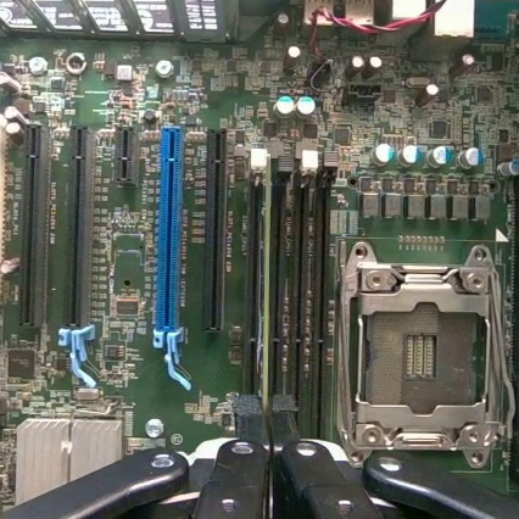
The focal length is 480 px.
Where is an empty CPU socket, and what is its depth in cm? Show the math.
Pixel: (423, 355)
Edge pixels: (418, 265), (425, 448)
Span in the image = √((425 - 418)² + (448 - 265)²) = 183 px
Physical span ≈ 8.4 cm
Depth = focal length × physical span / span in the image = 480 × 8.4 / 183 = 22.0 cm
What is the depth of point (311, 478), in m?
0.088
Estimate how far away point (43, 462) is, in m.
0.209
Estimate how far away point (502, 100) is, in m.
0.226
